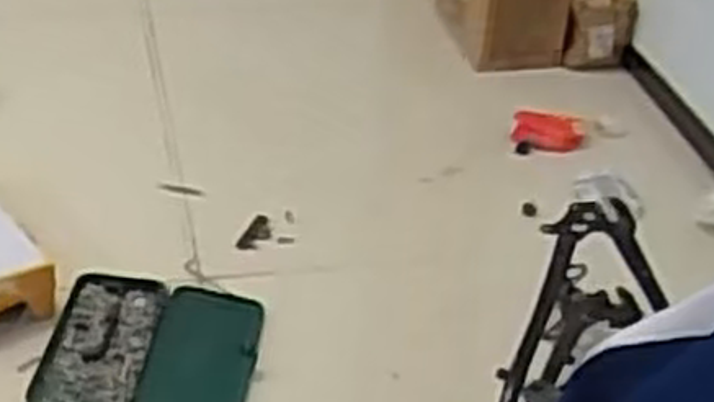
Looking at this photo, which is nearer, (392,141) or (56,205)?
(56,205)

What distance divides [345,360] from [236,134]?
0.468 m

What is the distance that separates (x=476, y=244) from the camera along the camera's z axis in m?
1.743

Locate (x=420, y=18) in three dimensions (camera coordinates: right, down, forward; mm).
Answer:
(114, -327, 2266)

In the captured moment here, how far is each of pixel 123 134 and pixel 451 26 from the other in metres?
0.670

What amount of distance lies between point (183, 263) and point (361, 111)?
463 millimetres

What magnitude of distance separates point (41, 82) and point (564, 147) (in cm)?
82.4

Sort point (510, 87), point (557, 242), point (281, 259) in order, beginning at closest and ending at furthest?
point (557, 242)
point (281, 259)
point (510, 87)

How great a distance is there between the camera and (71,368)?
4.734 ft

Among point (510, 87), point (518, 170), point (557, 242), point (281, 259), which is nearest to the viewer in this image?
point (557, 242)

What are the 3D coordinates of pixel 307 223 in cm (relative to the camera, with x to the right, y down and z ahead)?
(-6.8, 3.1, 174.5)

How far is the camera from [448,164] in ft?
6.216

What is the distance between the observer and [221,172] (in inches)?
70.97

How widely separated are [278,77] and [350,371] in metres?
0.645

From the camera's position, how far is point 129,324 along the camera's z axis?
150.3 centimetres

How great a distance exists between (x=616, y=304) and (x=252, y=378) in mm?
446

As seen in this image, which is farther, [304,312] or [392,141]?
[392,141]

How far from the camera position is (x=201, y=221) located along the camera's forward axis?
1726 mm

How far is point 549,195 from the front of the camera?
183.1cm

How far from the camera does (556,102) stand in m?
2.021

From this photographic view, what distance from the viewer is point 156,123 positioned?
189.8 centimetres

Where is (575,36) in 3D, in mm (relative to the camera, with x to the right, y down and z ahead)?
(363, -274, 2131)

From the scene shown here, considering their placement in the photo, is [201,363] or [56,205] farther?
[56,205]
